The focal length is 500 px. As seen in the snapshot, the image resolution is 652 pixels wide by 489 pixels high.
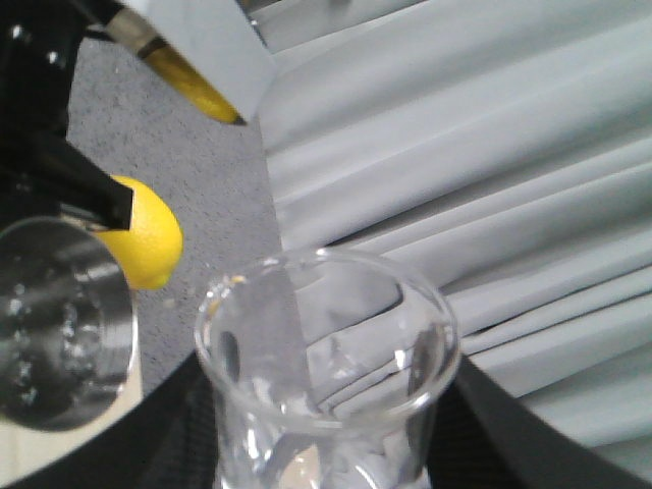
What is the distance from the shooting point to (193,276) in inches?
19.98

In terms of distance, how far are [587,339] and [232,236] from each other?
417 mm

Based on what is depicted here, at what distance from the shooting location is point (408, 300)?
0.10 m

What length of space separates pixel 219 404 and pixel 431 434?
0.140 feet

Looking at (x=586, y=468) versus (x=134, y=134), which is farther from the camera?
(x=134, y=134)

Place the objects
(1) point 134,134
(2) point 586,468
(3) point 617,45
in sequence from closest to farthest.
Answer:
(2) point 586,468 → (1) point 134,134 → (3) point 617,45

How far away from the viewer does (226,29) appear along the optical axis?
127 millimetres

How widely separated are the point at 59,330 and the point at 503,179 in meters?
0.63

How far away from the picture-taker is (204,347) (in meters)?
0.10

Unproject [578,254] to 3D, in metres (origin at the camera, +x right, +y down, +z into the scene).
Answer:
(0.291, 0.024, 0.590)

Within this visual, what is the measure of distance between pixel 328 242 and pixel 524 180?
0.28 m

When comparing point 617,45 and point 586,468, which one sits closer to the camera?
point 586,468

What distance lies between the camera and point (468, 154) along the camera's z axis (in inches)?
25.99

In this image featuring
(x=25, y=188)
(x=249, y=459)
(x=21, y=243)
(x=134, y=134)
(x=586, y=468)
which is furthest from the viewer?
(x=134, y=134)

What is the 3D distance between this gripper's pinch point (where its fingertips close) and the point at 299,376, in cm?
1.0

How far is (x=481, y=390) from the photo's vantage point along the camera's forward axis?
0.09 meters

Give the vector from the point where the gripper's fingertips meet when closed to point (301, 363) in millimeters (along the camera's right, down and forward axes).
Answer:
(-8, -1, 3)

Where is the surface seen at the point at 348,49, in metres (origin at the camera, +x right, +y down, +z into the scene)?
(0.030, -0.289, 0.785)

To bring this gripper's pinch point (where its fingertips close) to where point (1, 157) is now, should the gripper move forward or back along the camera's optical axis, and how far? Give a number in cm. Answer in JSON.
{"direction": "forward", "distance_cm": 2.7}

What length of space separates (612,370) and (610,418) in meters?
0.06

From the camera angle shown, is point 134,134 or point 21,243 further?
point 134,134

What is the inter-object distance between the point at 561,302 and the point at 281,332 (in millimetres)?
529

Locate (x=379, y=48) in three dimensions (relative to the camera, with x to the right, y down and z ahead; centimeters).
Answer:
(7.5, -28.2, 76.2)

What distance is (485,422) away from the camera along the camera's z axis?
0.08m

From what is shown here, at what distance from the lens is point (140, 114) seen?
52.0 cm

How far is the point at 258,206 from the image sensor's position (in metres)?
0.71

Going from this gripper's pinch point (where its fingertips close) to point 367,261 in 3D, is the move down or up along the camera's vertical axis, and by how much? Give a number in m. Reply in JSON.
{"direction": "up", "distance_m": 0.026}
